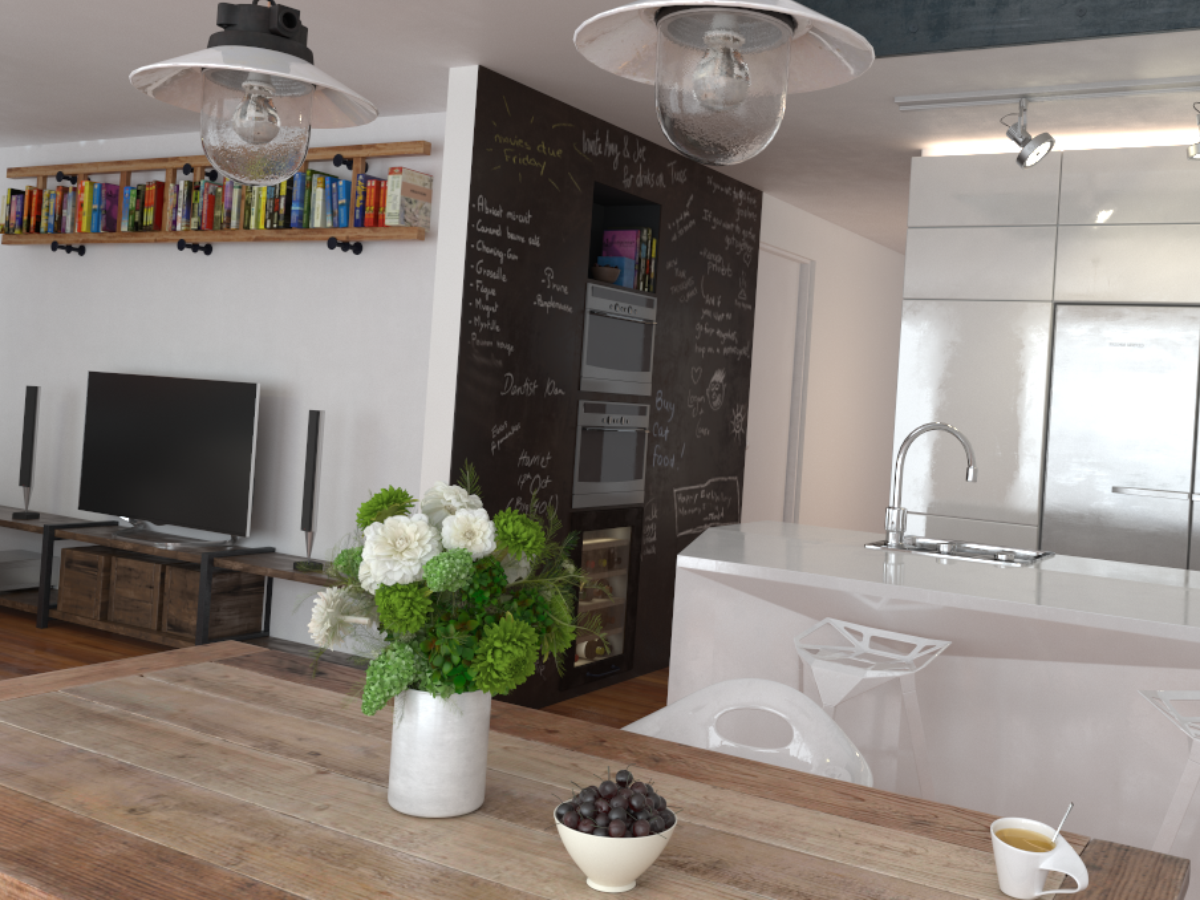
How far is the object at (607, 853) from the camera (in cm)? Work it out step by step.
Endpoints: (555, 826), (673, 832)
True size ≈ 14.0 cm
Apparent size = √((673 - 555)² + (832 - 826)²) = 118 px
Focal length ≈ 1180 px
Depth = focal length · true size / apparent size = 1180 · 14.0 / 118 = 140.0 cm
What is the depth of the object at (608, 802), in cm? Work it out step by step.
Endpoints: (554, 814), (676, 815)
True size ≈ 14.5 cm
Apparent size = √((676 - 554)² + (815 - 814)²) = 122 px
Depth = focal length · true size / apparent size = 1180 · 14.5 / 122 = 140.2 cm
